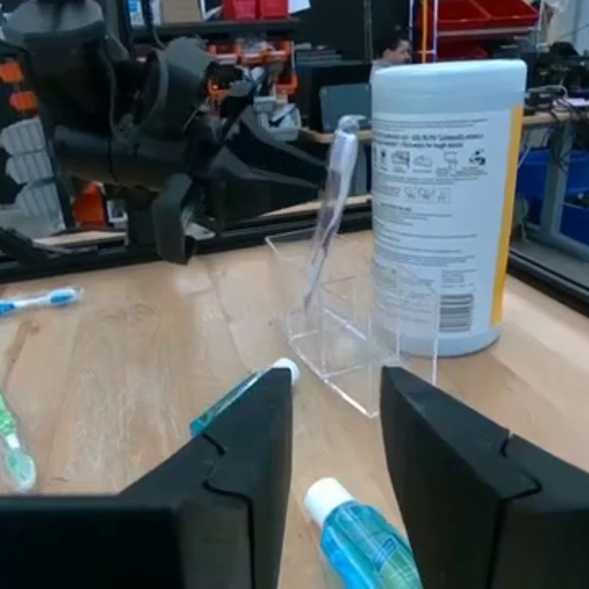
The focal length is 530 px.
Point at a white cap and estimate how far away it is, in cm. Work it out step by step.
Pixel: (326, 493)
Edges: (309, 511), (340, 485)
Size in the image = √((340 − 309)² + (511 − 485)²) = 40 px
Actual size ≈ 2.1 cm
Distance from the camera = focal length × actual size / size in the image = 530 × 2.1 / 40 = 27.8 cm
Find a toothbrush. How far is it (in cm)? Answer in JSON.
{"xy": [61, 296], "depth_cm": 56.4}
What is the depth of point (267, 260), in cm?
65.4
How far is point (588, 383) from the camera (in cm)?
37.1
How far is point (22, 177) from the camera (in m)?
2.570
